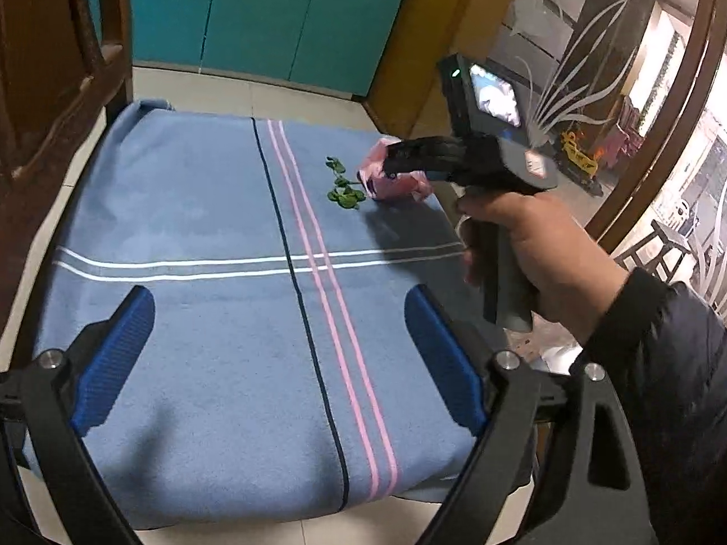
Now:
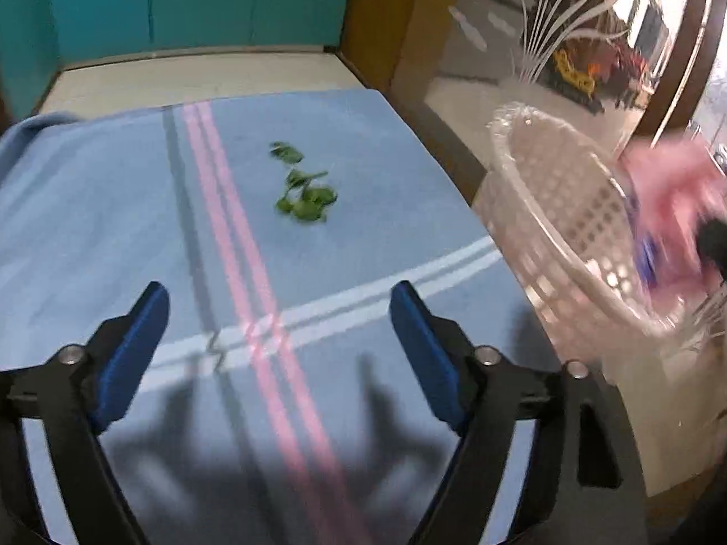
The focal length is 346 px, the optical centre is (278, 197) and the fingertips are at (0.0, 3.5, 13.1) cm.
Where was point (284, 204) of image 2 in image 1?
[333, 195]
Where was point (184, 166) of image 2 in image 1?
[265, 159]
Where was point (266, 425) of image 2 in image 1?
[319, 302]
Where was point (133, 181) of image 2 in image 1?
[229, 161]
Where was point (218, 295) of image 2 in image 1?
[290, 236]
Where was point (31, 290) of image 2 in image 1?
[152, 213]
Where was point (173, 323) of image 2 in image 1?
[261, 245]
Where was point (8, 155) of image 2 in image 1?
[129, 121]
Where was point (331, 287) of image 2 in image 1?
[360, 244]
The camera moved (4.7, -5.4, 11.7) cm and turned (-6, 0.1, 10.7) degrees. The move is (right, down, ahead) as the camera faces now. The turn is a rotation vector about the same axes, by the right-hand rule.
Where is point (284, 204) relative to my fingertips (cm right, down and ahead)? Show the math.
Match in image 1: (333, 195)
Lens distortion: small
Corrected for the turn = (333, 195) rotated by (6, -0.1, -10.7) degrees = (328, 149)
Disparity in y = 149 - 204 = -55 px
Pixels from centre = 149 - 197 = -48 px
Depth = (focal length * move down - pixels from centre * move ahead) / disparity = (346 * (-5.4) - (-48) * 11.7) / (-55) = (-1868.4 - (-561.6)) / (-55) = -1306.8 / (-55) = 23.8 cm
Right of the camera = (x - centre x) * depth / focal length = (284 - 278) * 23.8 / 346 = 0.4 cm
Down from the camera = (y - centre y) * depth / focal length = (204 - 197) * 23.8 / 346 = 0.5 cm
Offset = (right, down, depth) - fingertips = (0.4, 0.5, 23.8) - (0.0, 3.5, 13.1) = (0.4, -3.0, 10.7) cm
Would the fingertips close on that exact spot? no
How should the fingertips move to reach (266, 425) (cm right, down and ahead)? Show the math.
Match in image 1: (319, 302)
Lens distortion: too large to triangulate
Estimated depth ~ 13.7 cm
Right of the camera ~ -0.5 cm
Down from the camera ~ 10.7 cm
Offset = (right, down, depth) - fingertips = (-0.5, 10.7, 13.7) - (0.0, 3.5, 13.1) = (-0.5, 7.2, 0.6) cm
Would the fingertips close on that exact spot? no
